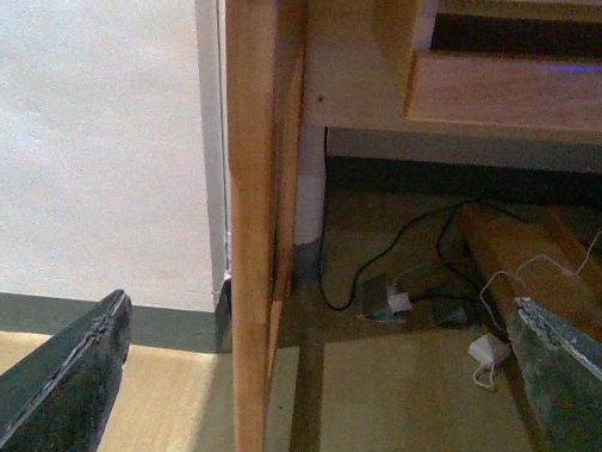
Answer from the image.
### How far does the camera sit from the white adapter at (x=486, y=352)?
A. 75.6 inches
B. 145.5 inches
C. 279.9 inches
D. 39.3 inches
D

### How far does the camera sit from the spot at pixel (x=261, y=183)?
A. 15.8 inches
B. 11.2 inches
A

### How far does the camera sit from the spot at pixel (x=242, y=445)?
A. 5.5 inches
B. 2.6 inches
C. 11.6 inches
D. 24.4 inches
D

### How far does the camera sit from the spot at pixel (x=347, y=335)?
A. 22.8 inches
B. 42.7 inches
B

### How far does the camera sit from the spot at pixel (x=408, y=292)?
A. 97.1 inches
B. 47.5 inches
B

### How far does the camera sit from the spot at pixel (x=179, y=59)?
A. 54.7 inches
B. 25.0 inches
B

